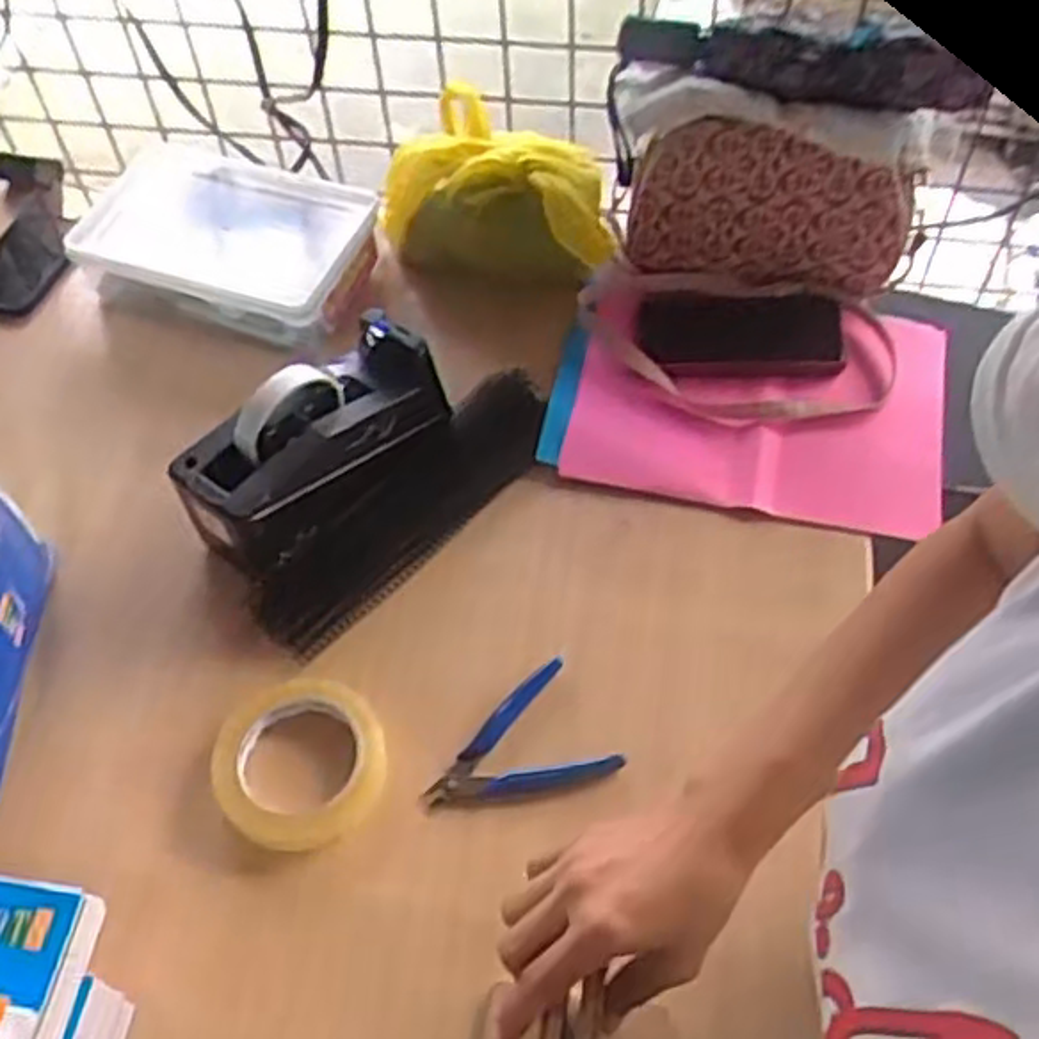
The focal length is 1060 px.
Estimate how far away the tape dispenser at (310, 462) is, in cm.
75.6
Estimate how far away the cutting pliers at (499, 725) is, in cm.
66.6
